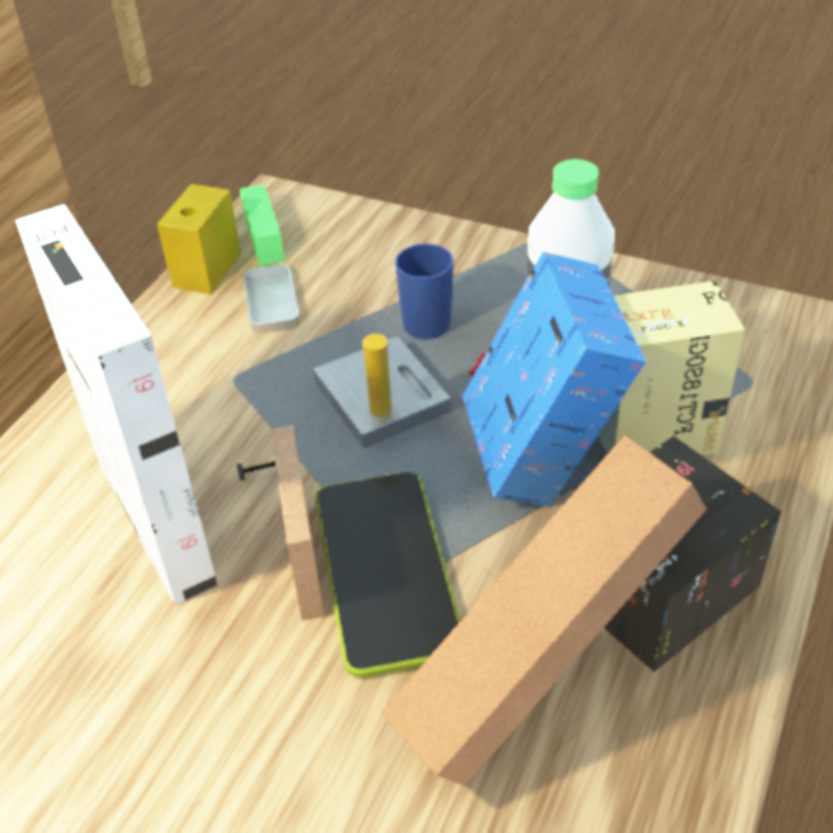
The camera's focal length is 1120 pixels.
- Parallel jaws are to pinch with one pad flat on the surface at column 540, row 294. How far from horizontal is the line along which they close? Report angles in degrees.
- 25°
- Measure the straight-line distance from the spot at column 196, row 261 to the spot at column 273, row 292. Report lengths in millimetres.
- 68 mm
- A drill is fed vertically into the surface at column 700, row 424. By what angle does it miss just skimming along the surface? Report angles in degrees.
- 0°
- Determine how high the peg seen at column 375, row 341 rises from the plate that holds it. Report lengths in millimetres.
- 64 mm
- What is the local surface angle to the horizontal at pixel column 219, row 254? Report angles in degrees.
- 90°
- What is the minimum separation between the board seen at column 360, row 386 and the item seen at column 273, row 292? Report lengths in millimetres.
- 69 mm
